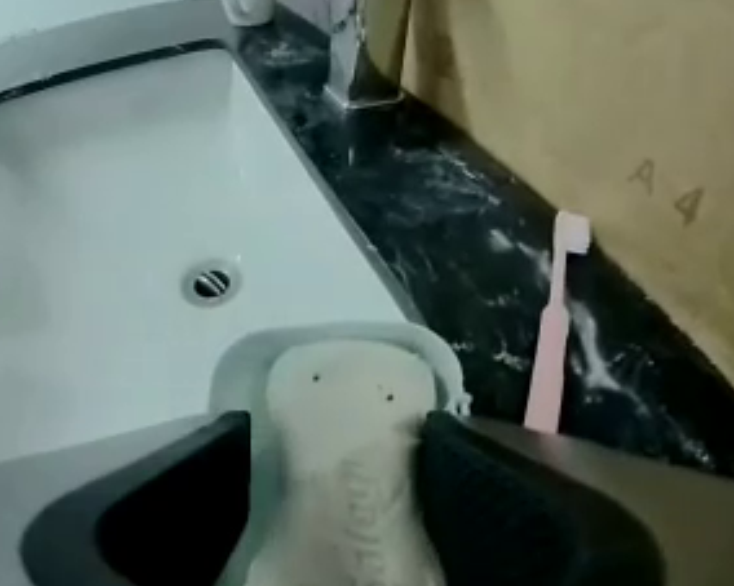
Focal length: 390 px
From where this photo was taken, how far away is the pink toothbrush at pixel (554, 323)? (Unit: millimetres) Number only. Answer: 162
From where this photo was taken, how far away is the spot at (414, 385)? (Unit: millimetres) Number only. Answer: 106
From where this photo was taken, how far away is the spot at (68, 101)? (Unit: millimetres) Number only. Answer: 326
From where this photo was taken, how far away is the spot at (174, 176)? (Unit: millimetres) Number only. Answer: 382
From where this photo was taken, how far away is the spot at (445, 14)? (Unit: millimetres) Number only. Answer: 215
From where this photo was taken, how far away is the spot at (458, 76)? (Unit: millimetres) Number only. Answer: 239
